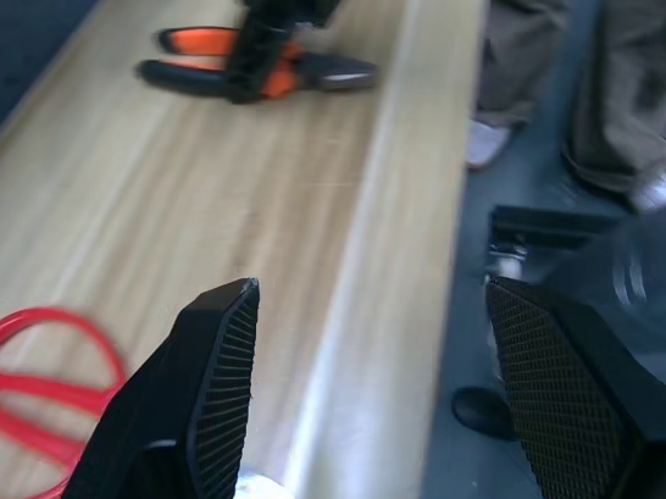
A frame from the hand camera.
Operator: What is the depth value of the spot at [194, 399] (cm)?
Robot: 6.4
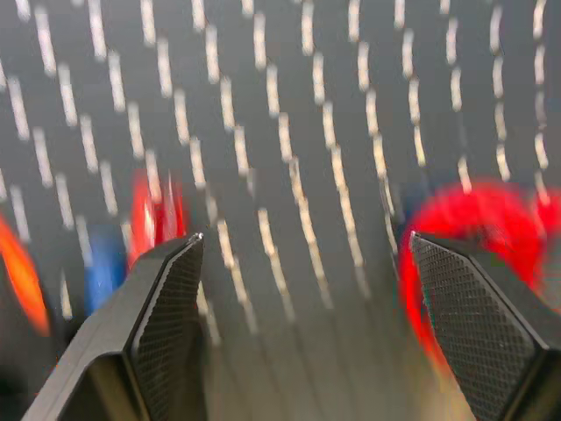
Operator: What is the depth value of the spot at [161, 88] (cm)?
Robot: 14.9
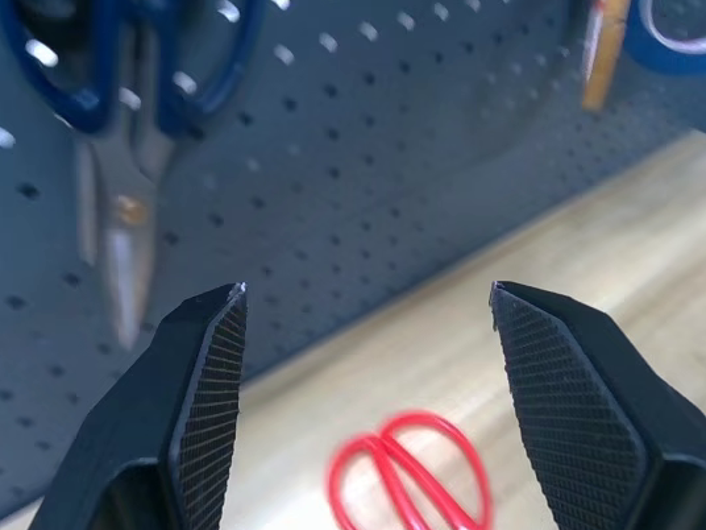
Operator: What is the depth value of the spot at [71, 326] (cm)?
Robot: 23.3
